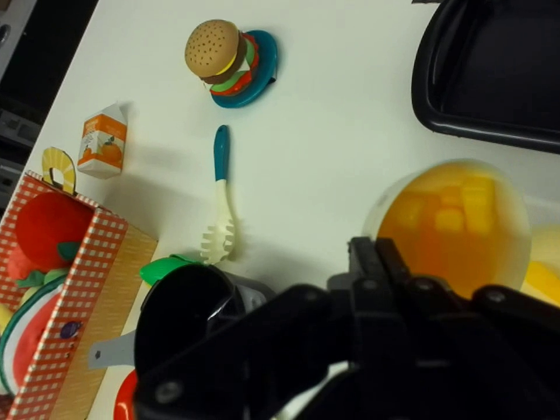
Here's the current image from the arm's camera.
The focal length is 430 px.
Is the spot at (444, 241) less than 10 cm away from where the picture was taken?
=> no
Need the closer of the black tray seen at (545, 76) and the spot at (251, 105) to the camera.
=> The black tray seen at (545, 76) is closer to the camera.
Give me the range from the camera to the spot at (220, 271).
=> Looks like 32.8 cm.
